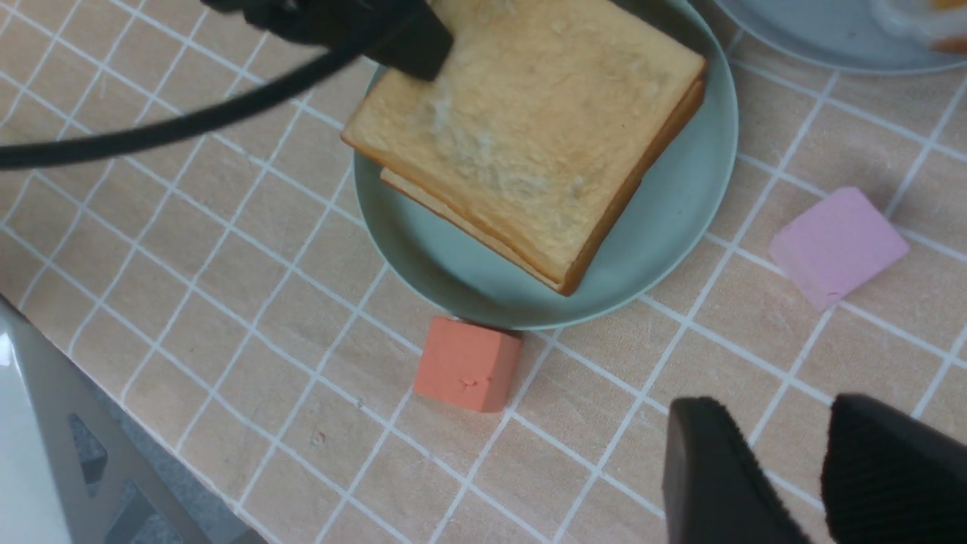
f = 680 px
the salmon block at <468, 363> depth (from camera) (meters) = 0.300
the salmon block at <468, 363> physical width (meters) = 0.043
